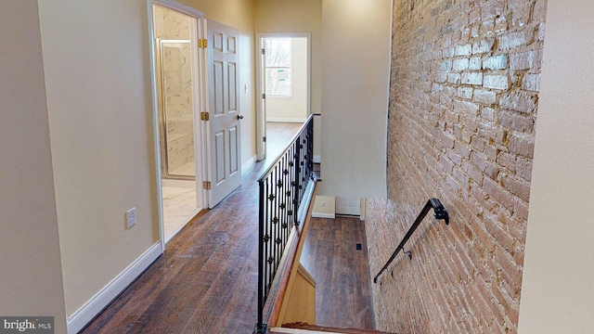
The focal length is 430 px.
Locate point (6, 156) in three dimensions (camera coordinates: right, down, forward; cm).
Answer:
(-54, -2, 78)

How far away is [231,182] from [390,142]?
1.99m

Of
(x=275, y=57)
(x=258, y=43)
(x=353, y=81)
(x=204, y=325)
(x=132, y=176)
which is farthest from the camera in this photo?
(x=275, y=57)

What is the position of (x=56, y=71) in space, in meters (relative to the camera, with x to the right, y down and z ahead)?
(-1.27, -0.50, 2.24)

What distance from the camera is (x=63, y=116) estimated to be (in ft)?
7.57

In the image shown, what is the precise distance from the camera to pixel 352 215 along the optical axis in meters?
7.85

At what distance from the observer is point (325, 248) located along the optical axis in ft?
21.1

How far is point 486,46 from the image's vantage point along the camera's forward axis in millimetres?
1601

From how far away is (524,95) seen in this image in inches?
49.8

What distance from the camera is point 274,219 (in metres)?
2.90

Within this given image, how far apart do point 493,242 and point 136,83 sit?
2.60 metres

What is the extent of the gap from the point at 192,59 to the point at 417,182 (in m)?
2.72

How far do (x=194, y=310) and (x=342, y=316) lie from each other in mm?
2672

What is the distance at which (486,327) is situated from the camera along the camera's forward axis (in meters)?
1.46

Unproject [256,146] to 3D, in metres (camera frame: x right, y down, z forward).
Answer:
(-0.65, -0.34, 6.88)

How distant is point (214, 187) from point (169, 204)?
60cm

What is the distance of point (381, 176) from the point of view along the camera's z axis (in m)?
4.88

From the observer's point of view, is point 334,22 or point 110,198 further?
point 334,22

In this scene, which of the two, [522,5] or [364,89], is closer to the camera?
[522,5]

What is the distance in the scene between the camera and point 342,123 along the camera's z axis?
15.8 ft

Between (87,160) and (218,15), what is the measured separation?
2.85m

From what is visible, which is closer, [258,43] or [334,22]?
[334,22]

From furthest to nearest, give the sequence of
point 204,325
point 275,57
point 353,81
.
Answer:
point 275,57 → point 353,81 → point 204,325
